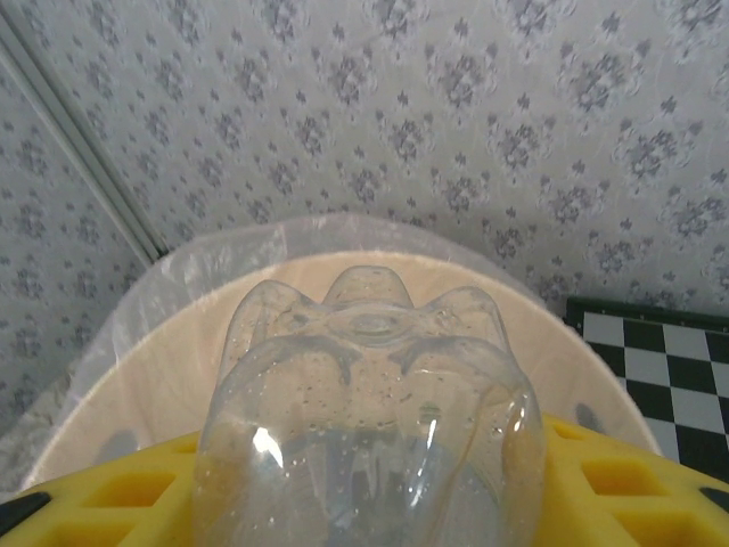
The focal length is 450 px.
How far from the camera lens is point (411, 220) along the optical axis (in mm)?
557

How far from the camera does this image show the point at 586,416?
0.693 ft

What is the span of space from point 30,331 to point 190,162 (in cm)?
33.4

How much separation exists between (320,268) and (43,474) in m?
0.17

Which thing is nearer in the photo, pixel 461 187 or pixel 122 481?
pixel 122 481

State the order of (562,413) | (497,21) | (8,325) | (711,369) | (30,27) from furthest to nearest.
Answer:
(8,325) → (30,27) → (711,369) → (497,21) → (562,413)

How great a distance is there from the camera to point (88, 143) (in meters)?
0.65

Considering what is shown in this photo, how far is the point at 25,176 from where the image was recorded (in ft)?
1.95

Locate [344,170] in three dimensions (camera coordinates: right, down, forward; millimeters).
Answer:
(-26, -125, 537)

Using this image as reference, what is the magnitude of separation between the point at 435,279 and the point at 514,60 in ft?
0.81

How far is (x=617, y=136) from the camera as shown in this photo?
0.40 metres

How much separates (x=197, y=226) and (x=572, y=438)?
720 millimetres

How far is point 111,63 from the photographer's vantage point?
21.26 inches

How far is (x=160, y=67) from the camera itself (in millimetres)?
520

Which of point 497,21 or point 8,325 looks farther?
point 8,325

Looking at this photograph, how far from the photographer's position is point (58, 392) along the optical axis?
1.959 ft

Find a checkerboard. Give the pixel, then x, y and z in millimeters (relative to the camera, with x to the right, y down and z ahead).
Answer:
[661, 353], at (312, 84, 465)

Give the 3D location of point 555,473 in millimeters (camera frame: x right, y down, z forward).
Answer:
(29, 30, 66)
